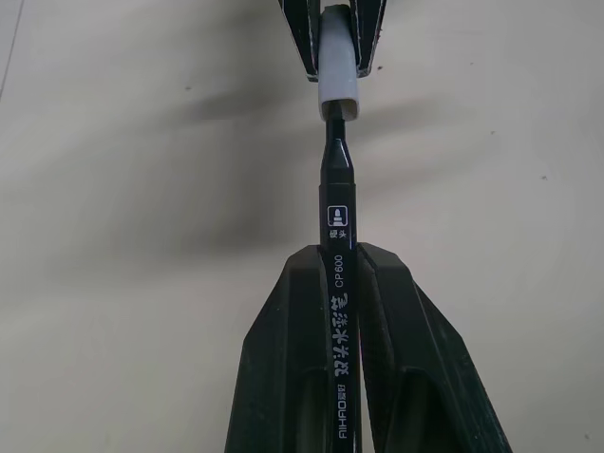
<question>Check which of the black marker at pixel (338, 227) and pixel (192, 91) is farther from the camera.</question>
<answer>Pixel (192, 91) is further.</answer>
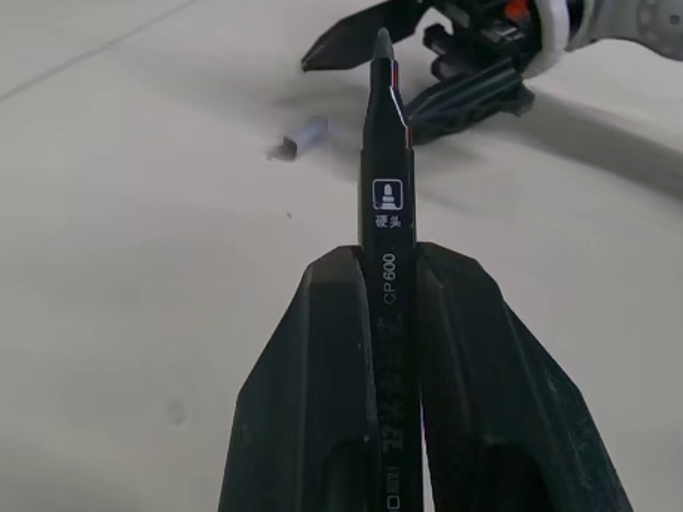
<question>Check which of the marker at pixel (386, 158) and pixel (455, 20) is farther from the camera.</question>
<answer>Pixel (455, 20) is further.</answer>
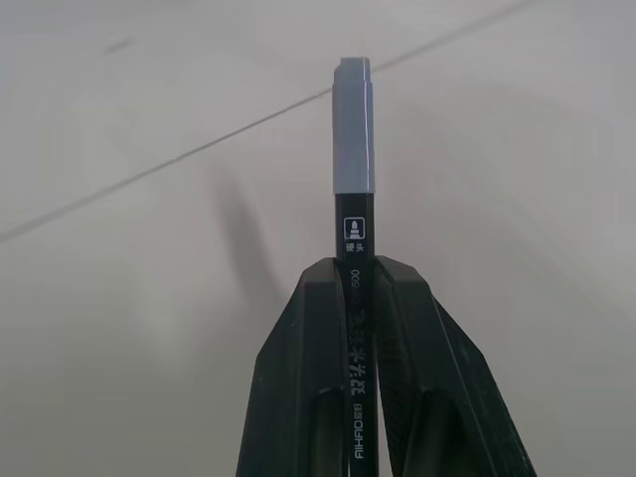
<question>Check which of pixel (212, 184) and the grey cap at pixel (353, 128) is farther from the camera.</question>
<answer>Pixel (212, 184) is further.</answer>
